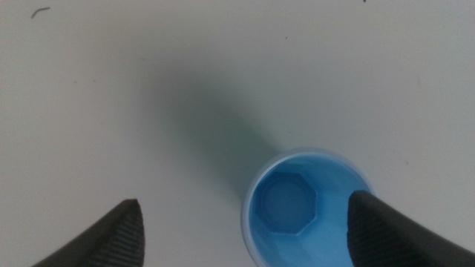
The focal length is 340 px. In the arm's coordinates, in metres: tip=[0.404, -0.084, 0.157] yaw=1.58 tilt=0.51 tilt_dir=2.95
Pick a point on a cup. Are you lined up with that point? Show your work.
Cup: pixel (304, 208)
Where the gripper would land: (226, 200)
Error right in the picture ≈ 0.058 m
Error up in the picture ≈ -0.008 m
Picture right, in the arm's axes = (cos(yaw), sin(yaw)) = (cos(1.58), sin(1.58)) = (-0.009, 1.000)
Picture up, in the arm's axes = (-sin(yaw), cos(yaw)) = (-1.000, -0.009)
Move = error right × picture right + error up × picture up = 0.058 × (-0.009, 1.000) + (-0.008) × (-1.000, -0.009) = (0.007, 0.058) m
Target = tip + move = (0.404, -0.084) + (0.007, 0.058) = (0.411, -0.026) m
Distance to move = √(0.007² + 0.058²) = 0.058 m
Lined up (within 0.02 m)? 0.058 ≥ 0.02, so no
